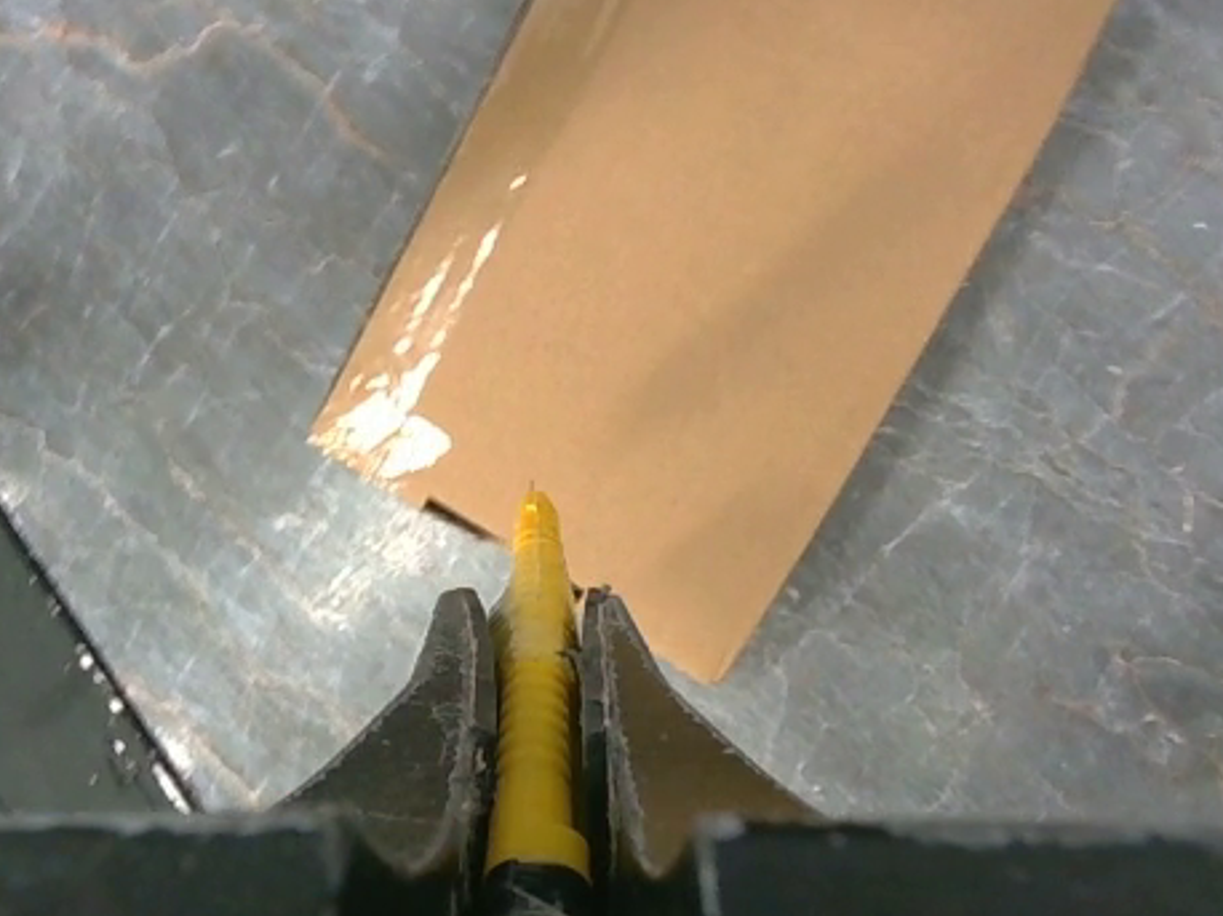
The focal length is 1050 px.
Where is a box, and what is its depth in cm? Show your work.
Pixel: (791, 65)
Edges: (492, 89), (934, 327)
Size in the image = sqrt((934 - 492)^2 + (327 - 89)^2) = 502 px
Real size ≈ 13.0 cm
Depth = focal length * real size / size in the image = 1050 * 13.0 / 502 = 27.2 cm
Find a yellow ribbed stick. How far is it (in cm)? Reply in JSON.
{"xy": [538, 831], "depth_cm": 9.0}
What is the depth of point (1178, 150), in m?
0.264
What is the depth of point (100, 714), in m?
0.353
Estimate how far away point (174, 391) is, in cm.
34.7
